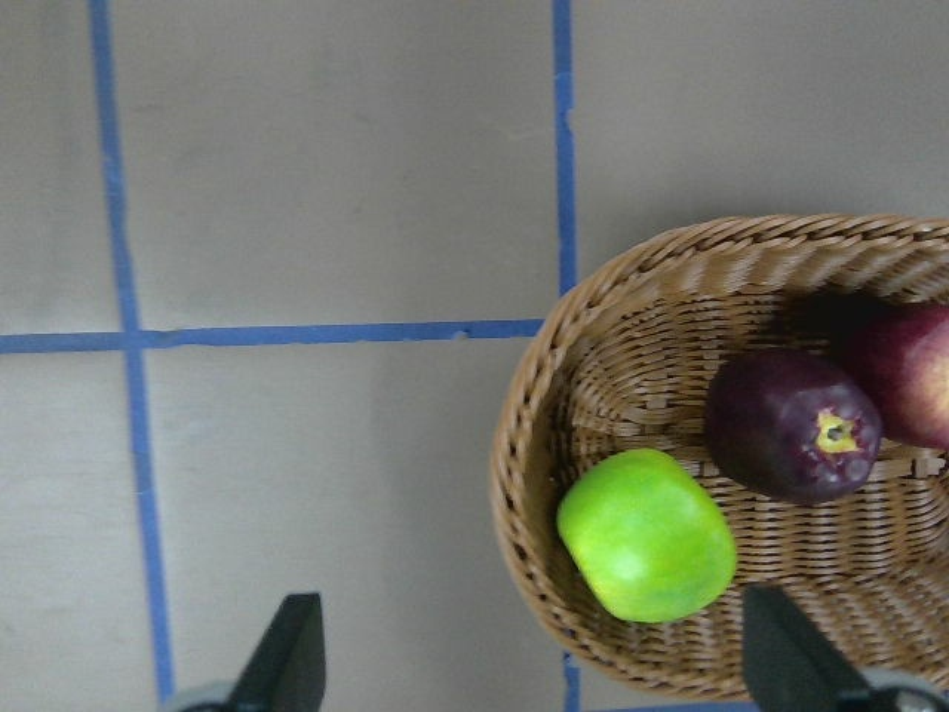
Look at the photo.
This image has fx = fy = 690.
How far in front of the end effector tip, along its axis, is the red apple at (897,356)? Reply in plain English. -> About 18.4 centimetres.
Alignment to the red apple at (897,356), two components please: lateral and vertical. Reply in plain English. -> 19.4 centimetres right and 3.7 centimetres up, then it's aligned.
